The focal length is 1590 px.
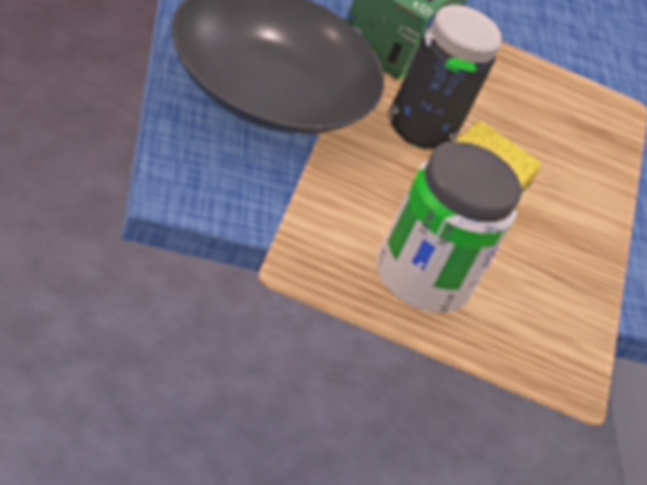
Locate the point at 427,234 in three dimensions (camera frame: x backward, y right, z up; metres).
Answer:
(-1.137, 0.075, 0.005)

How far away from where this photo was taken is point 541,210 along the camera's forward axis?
4.332ft

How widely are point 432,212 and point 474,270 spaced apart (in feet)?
0.203

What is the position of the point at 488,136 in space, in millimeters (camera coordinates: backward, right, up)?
(-1325, 138, 88)

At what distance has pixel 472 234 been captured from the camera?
112.6 centimetres

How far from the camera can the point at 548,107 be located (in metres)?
1.431

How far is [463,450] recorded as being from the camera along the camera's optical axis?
2109mm

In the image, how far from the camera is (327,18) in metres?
1.356

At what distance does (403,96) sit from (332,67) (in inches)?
2.99

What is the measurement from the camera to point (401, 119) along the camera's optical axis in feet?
4.302

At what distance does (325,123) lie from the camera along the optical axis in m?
1.289

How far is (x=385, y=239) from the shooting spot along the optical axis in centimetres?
118.8

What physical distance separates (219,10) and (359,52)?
0.122 metres
